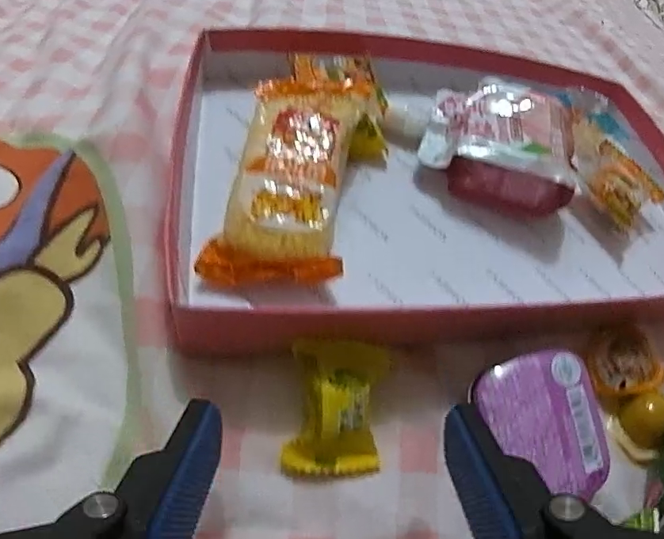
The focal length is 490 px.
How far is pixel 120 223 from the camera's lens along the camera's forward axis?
0.174 m

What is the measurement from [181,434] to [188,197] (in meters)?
0.114

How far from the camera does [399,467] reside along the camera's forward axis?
15.4 cm

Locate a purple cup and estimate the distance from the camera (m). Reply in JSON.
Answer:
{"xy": [543, 419], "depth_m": 0.151}

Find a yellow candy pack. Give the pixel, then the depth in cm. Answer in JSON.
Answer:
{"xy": [337, 411], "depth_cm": 14.6}

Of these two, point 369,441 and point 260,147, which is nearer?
point 369,441

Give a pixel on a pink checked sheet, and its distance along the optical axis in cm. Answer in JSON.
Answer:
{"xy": [49, 48], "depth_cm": 26.9}

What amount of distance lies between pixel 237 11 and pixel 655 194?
0.320 m

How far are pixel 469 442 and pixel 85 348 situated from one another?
133 millimetres

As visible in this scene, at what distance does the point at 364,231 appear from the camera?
0.659 ft

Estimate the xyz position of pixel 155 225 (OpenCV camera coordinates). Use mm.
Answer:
(-67, -17, 175)

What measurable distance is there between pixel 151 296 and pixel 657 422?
20.7cm

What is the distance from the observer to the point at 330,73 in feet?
0.763

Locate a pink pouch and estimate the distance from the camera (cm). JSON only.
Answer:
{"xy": [496, 137], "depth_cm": 20.8}

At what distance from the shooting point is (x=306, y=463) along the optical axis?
148 mm

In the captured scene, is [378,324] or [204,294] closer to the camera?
[378,324]

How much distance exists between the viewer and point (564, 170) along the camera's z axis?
0.644 feet

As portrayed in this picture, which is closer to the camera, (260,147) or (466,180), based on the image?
(260,147)

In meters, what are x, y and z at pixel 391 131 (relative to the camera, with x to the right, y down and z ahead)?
(0.031, -0.071, 0.241)

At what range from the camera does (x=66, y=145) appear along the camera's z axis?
0.203m

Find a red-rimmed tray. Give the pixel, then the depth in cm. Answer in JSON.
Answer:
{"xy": [454, 318], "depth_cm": 15.4}

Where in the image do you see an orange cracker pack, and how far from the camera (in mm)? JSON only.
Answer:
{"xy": [289, 182], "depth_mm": 174}

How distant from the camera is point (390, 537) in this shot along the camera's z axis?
0.455ft
